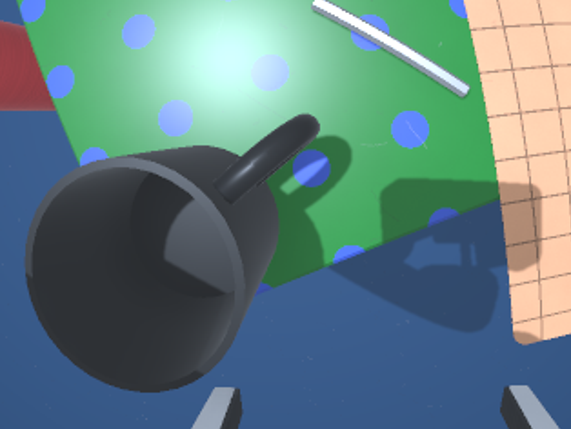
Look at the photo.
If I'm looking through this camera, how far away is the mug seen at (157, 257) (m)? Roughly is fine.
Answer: approximately 0.23 metres
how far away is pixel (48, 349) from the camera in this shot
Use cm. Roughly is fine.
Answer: approximately 107 centimetres
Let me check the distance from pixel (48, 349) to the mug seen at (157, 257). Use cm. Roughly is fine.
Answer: approximately 105 centimetres
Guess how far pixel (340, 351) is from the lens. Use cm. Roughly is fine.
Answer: approximately 99 centimetres
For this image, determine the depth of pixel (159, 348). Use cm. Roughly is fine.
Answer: approximately 17 centimetres
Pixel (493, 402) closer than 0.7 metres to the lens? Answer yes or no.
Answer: no
